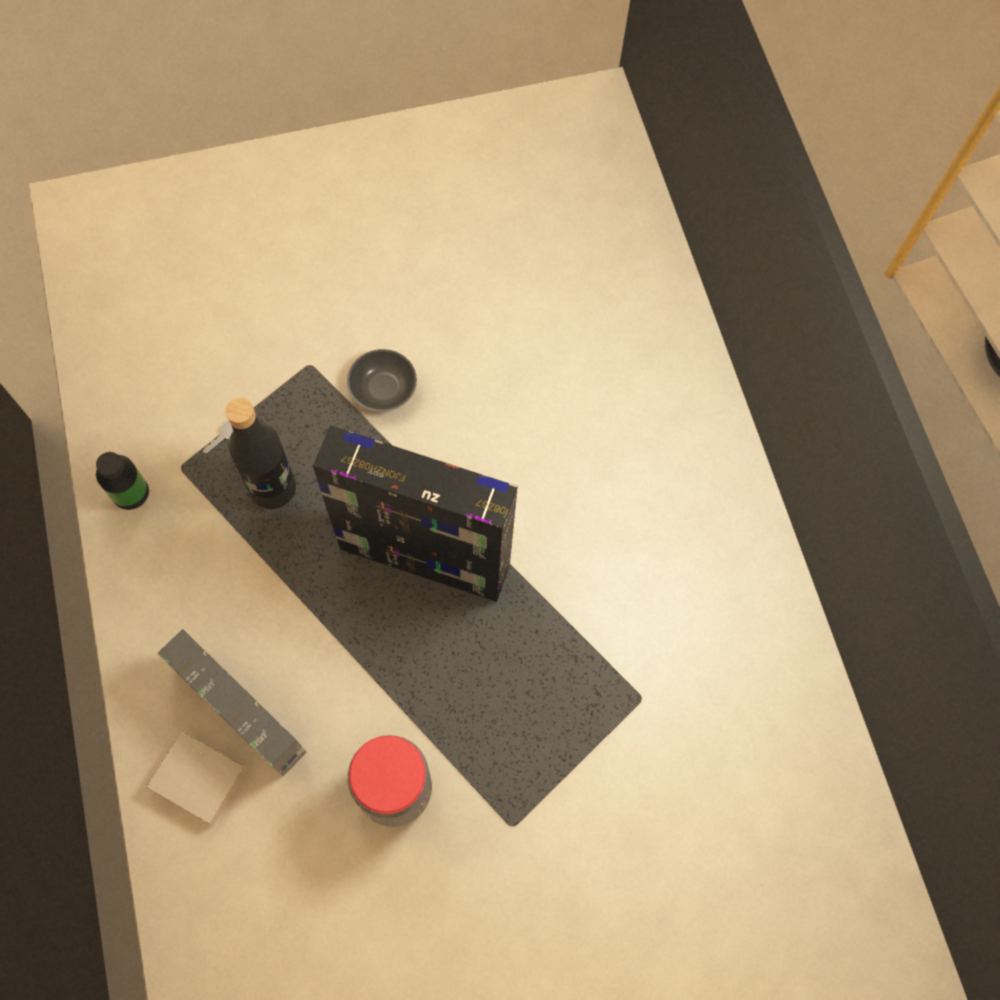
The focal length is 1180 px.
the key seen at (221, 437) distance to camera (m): 1.52
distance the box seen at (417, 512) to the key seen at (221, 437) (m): 0.40
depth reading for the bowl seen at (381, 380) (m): 1.56
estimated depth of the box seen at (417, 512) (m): 1.24
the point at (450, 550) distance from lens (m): 1.32
